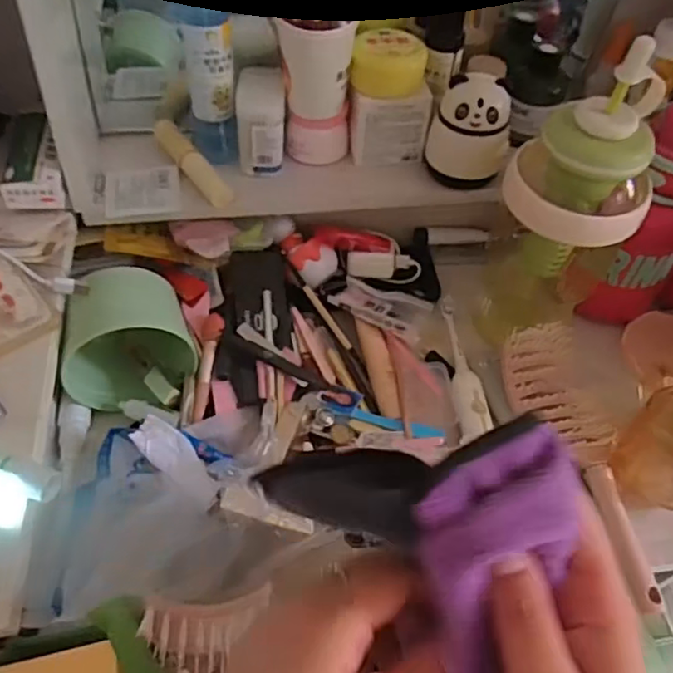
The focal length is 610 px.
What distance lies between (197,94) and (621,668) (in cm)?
52.4

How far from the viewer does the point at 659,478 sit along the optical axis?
48.9cm

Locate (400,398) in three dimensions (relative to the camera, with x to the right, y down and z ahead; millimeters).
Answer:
(57, 54, 535)

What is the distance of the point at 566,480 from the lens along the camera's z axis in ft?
0.675

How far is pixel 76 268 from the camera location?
57.7 cm

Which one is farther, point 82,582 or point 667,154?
point 667,154

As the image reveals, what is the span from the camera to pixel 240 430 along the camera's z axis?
0.519 m

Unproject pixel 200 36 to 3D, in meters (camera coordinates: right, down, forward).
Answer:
(-0.113, -0.248, 0.504)

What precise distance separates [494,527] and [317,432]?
325 mm

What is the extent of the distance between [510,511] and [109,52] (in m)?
0.753

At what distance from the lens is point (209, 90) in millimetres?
537

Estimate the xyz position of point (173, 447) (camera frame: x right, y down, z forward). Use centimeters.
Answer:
(-12.5, 8.5, 46.5)

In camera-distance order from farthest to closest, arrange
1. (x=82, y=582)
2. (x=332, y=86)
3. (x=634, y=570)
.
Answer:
(x=332, y=86) → (x=634, y=570) → (x=82, y=582)

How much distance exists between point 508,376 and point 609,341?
14.8 cm

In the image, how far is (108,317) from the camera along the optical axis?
1.622 ft

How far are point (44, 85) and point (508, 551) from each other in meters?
0.452

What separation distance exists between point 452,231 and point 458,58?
17.2 cm

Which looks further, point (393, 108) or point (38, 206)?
point (393, 108)

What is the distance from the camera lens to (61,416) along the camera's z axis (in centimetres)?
50.8

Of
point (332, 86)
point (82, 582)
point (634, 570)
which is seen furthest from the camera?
point (332, 86)

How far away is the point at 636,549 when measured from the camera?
470 mm

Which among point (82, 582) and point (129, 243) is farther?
point (129, 243)

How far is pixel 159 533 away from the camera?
42.7 cm
